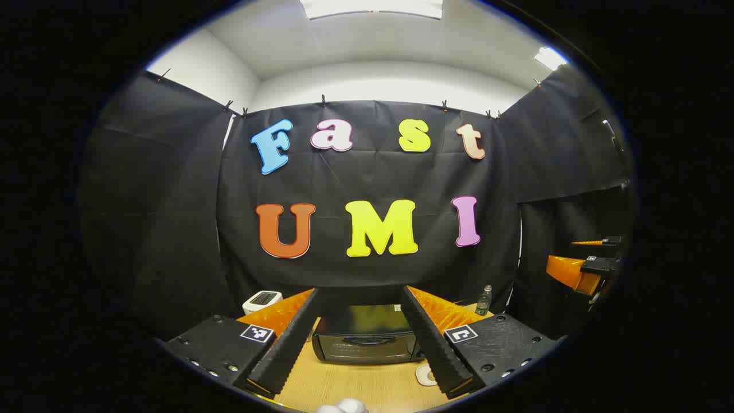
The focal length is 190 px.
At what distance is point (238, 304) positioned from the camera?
68.4 cm

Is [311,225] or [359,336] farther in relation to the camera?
[311,225]

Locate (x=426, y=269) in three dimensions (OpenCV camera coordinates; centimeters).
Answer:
(27.9, 30.1, 75.5)

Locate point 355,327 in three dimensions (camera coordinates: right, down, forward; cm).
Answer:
(-2.5, 35.8, 40.0)

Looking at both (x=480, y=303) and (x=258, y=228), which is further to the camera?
(x=258, y=228)

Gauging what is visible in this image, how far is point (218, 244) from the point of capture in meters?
0.691

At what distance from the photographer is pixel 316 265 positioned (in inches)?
29.09

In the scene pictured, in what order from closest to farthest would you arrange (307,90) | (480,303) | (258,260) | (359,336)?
(359,336), (480,303), (258,260), (307,90)

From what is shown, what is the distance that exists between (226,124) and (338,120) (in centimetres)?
68.7

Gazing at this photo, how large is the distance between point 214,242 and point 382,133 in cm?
105.5

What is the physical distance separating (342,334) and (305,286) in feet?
1.380

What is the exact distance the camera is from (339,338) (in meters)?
0.339

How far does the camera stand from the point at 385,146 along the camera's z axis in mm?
861

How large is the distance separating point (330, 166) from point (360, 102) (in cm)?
49.7

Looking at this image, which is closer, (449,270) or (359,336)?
(359,336)

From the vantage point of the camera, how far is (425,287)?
0.745 meters

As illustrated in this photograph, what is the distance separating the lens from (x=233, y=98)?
2.485 feet

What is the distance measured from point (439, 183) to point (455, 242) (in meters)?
0.328

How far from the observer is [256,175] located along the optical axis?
0.791 metres

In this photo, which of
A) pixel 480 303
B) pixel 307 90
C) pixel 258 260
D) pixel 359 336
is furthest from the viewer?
pixel 307 90

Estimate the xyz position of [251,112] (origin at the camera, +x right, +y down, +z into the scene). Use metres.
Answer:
(-0.796, -0.783, 0.919)

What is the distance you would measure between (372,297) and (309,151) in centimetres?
83.2

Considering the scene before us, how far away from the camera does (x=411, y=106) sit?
89.5cm
